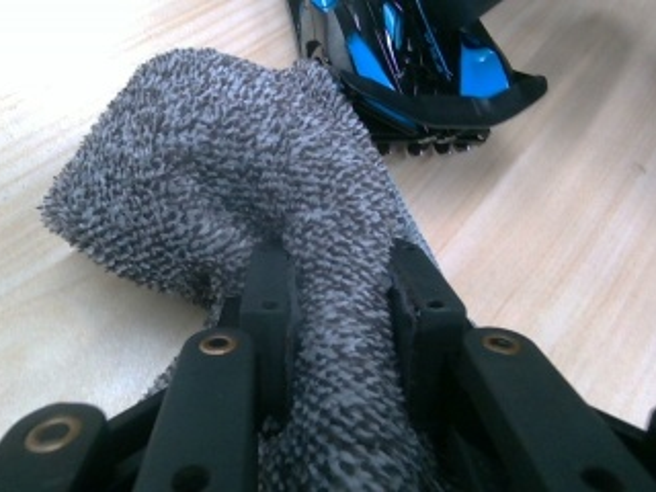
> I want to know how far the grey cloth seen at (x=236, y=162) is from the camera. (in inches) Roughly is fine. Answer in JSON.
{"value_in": 3}
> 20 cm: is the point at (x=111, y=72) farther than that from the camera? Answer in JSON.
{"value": false}
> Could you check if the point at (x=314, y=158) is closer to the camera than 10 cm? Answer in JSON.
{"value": true}
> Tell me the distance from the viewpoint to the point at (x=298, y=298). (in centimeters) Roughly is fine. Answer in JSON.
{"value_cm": 8}
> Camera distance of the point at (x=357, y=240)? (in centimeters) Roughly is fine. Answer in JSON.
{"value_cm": 8}
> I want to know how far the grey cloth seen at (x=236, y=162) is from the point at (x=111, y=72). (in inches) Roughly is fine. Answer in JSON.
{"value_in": 4}
